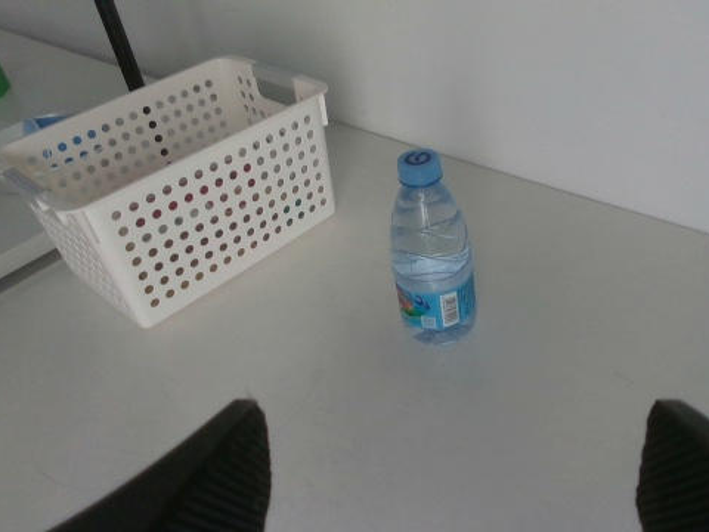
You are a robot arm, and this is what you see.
### width of the dustbin @ column 172, row 183?
Around 26.2 centimeters

### Okay, the dustbin @ column 172, row 183 versus the black pole @ column 118, row 46: which one's closer to the camera?
The dustbin

